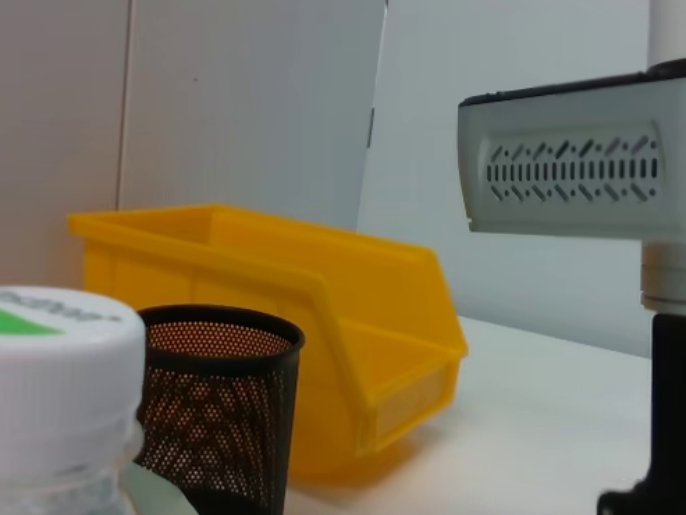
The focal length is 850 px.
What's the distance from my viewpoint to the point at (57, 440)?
11 cm
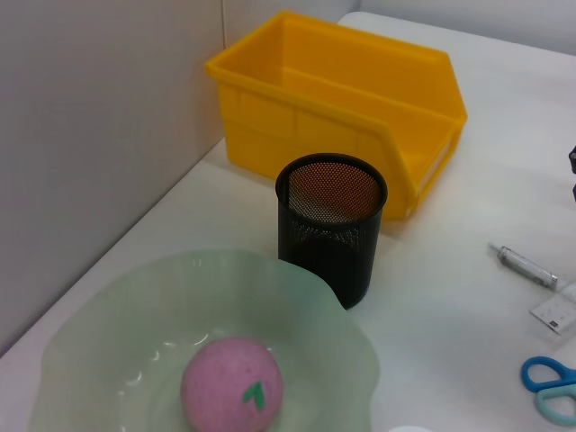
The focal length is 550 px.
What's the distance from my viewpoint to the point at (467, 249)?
51 cm
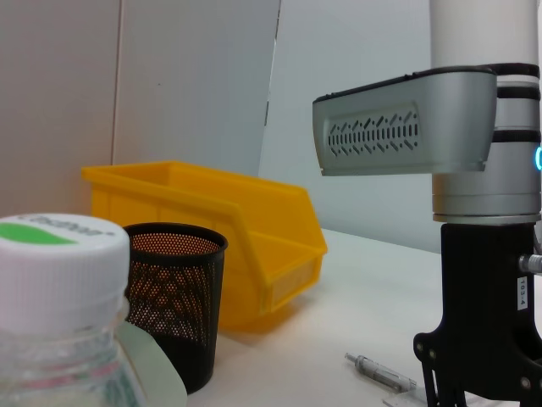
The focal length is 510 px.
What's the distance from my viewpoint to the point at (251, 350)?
44 cm
